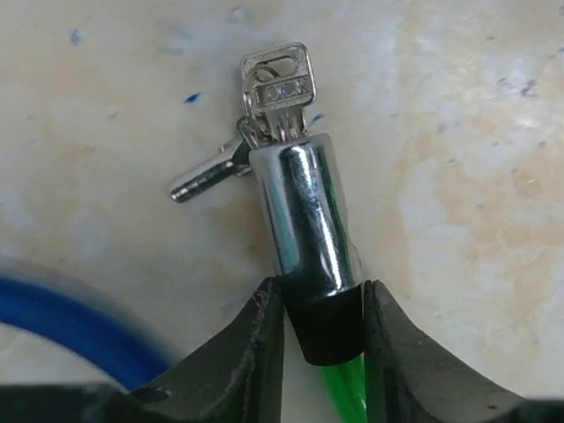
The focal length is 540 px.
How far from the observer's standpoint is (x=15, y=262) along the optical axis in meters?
0.16

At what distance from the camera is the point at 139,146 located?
15.2 centimetres

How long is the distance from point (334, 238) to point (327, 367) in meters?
0.04

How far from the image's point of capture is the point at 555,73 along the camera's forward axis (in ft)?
0.48

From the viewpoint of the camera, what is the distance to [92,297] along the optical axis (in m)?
0.16

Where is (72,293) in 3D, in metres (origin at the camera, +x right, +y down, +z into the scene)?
(-0.059, 0.023, 0.156)

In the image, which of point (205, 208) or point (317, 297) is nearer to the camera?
point (317, 297)

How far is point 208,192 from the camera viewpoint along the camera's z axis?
0.15 m

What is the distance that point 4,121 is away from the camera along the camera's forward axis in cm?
15.3

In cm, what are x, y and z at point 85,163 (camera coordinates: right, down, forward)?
(-5.4, -1.3, 15.3)

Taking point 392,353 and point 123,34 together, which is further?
point 123,34

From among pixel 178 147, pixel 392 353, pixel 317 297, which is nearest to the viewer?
pixel 392 353

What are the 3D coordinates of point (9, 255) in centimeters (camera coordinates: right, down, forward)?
(-7.6, 1.2, 15.6)

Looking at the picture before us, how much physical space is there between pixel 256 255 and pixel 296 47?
58mm

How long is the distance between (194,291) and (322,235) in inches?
1.79

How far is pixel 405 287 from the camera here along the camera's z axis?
15.3cm

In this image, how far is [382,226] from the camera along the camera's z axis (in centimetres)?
15.1

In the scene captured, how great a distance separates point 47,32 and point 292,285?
9.5cm

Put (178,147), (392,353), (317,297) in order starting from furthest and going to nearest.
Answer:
(178,147)
(317,297)
(392,353)

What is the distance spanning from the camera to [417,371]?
82 mm

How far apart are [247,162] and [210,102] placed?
2.0cm

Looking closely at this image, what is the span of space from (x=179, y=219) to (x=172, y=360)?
41mm
